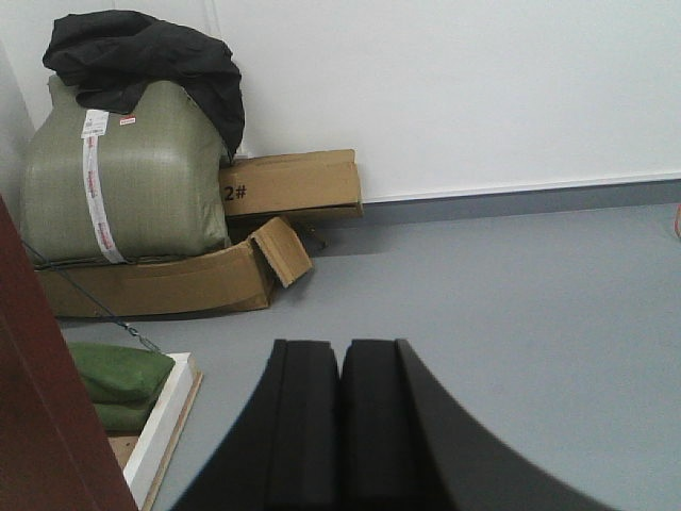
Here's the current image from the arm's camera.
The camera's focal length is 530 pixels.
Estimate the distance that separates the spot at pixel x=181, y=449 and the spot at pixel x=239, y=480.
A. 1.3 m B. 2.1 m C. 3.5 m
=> A.
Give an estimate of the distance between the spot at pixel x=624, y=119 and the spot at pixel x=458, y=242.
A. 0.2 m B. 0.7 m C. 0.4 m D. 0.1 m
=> B.
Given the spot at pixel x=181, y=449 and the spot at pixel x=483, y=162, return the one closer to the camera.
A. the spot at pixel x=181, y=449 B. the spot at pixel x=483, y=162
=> A.
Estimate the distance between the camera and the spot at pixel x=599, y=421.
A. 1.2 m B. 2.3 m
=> A.
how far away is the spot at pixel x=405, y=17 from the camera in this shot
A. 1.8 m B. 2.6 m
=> A.
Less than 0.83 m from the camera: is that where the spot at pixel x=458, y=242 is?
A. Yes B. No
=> B.
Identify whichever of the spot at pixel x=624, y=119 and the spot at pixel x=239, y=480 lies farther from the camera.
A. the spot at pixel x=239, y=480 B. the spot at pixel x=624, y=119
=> B.
